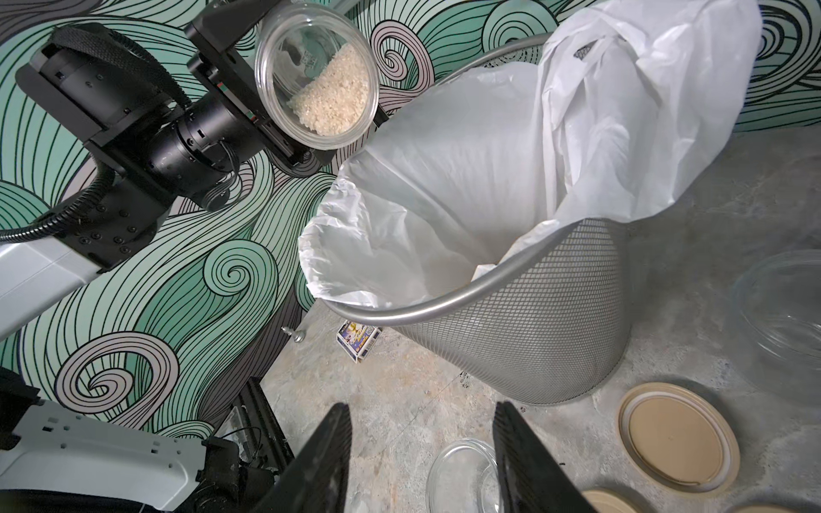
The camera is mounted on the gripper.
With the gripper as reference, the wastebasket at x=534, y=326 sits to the right.
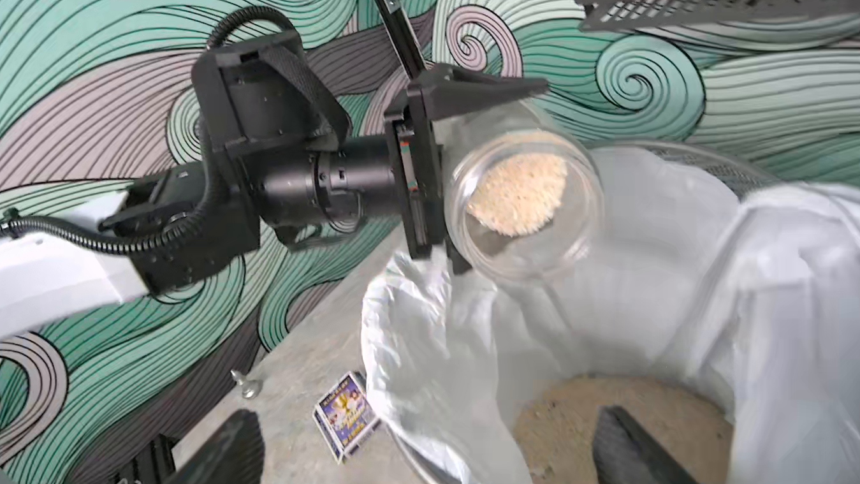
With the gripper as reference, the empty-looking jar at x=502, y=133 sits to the right.
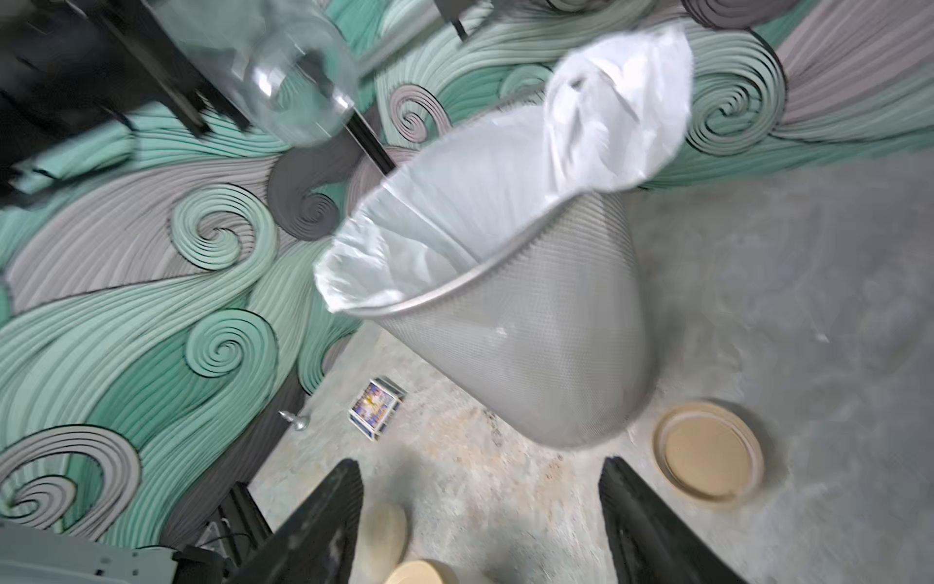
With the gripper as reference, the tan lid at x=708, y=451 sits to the right.
